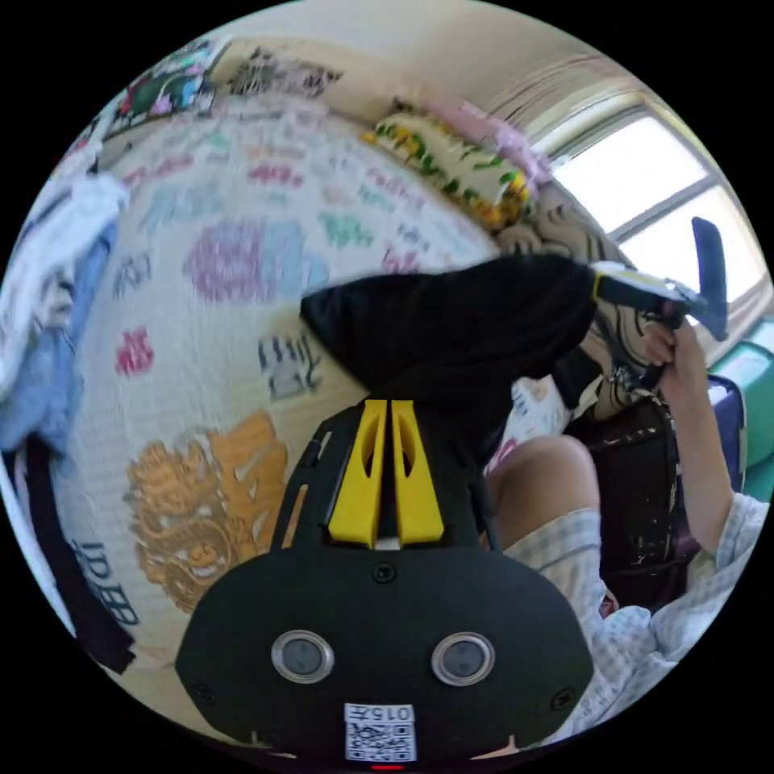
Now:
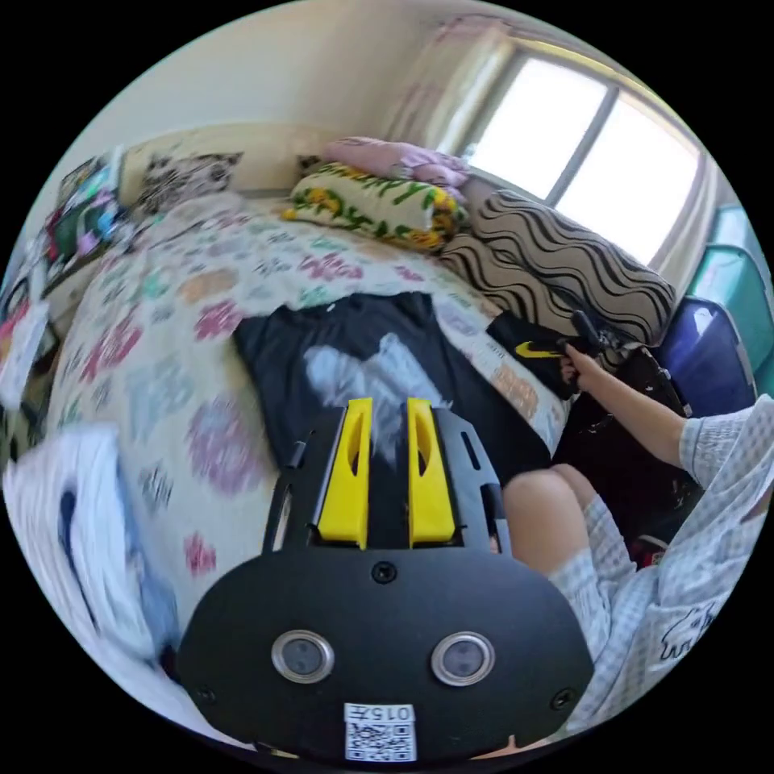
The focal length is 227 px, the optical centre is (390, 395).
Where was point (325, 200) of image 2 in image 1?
[407, 140]
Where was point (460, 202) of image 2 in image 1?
[533, 198]
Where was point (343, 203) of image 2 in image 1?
[424, 149]
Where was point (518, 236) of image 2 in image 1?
[576, 250]
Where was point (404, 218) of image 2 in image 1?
[477, 185]
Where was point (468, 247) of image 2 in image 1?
[526, 238]
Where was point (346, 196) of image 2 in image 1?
[429, 144]
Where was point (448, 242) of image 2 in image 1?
[508, 227]
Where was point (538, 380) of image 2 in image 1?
[549, 377]
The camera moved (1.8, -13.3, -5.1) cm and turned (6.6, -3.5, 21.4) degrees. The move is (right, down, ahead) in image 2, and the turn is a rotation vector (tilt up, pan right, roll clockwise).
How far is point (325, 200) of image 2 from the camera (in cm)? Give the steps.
Same point in image 1: (407, 140)
Lens distortion: too large to triangulate
Estimated depth ≈ 86.9 cm
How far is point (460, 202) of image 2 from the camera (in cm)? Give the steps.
Same point in image 1: (533, 198)
Lens distortion: too large to triangulate
Estimated depth ≈ 93.7 cm
